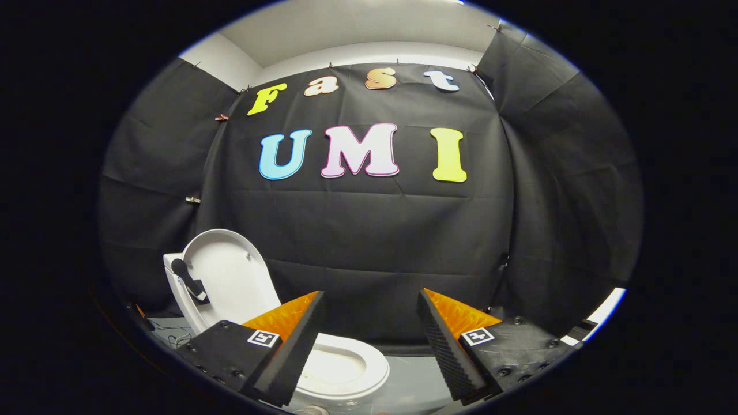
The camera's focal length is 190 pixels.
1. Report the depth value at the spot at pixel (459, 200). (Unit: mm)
780 millimetres
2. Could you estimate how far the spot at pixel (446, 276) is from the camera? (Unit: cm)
73.3 centimetres
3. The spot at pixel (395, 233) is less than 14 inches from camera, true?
No
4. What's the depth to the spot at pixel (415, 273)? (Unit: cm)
75.0 centimetres
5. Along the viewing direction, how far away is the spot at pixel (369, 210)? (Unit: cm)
81.6 centimetres
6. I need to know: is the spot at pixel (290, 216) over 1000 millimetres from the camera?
No
